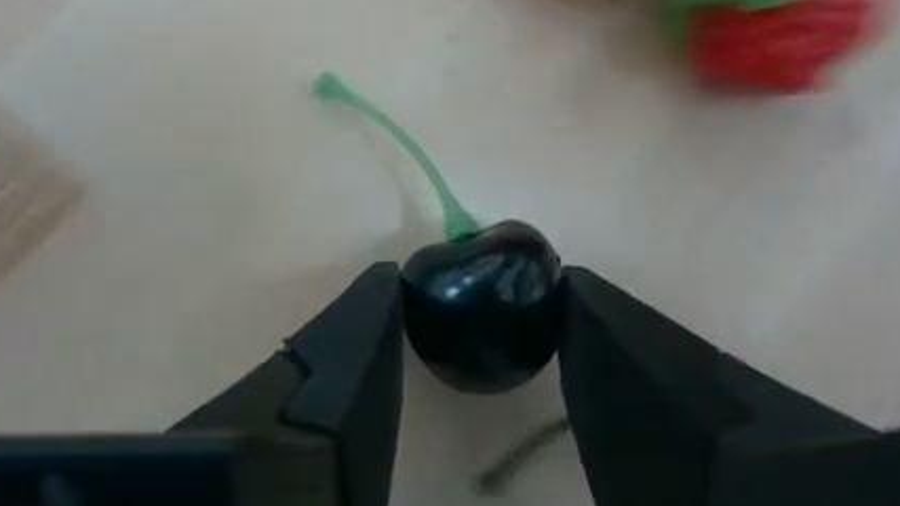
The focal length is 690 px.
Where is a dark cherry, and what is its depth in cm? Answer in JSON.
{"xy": [479, 302], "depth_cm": 9.6}
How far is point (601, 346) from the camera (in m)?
0.081
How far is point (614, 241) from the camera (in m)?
0.125
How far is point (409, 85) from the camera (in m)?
0.118
